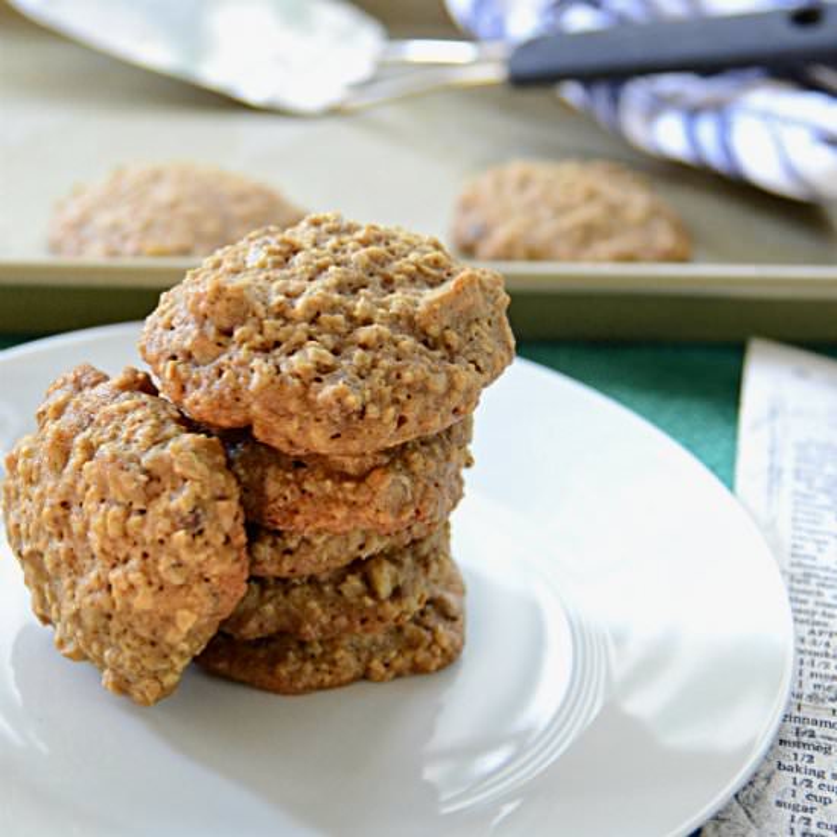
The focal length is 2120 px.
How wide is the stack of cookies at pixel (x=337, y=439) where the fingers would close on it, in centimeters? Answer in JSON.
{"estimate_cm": 5.4}

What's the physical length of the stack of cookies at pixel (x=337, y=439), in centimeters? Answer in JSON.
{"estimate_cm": 8.2}

